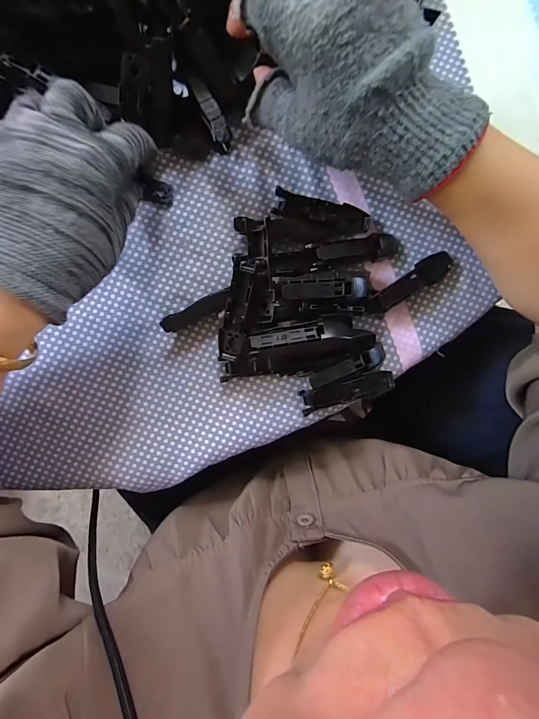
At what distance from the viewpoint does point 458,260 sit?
26.5 centimetres

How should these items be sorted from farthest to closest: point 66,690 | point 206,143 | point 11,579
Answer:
point 206,143, point 11,579, point 66,690

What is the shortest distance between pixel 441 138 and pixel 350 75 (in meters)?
0.058

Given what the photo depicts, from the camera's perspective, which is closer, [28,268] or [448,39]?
[28,268]

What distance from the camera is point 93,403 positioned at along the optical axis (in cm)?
25.8

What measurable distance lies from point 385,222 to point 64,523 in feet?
4.148

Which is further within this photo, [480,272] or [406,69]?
[480,272]

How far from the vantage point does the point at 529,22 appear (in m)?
0.262

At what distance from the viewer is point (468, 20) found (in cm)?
26.0

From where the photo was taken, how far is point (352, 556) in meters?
0.263

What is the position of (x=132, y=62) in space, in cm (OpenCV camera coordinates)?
(-8.3, -17.9, 21.5)

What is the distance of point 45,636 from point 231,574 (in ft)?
0.338

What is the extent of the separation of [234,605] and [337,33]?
0.311 m

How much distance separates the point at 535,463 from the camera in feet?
0.782

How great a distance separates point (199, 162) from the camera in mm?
257

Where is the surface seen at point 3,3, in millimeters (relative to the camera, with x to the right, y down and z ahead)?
(-145, -195, 195)

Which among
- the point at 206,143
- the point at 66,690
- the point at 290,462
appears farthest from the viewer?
the point at 290,462

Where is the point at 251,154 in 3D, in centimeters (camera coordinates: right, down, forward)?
(-1.3, -14.8, 25.7)

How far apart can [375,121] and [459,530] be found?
0.234 meters

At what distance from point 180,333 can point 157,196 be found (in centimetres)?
9.9

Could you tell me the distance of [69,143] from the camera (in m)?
0.168

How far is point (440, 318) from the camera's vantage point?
26.7cm

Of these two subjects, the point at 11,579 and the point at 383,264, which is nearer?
the point at 11,579
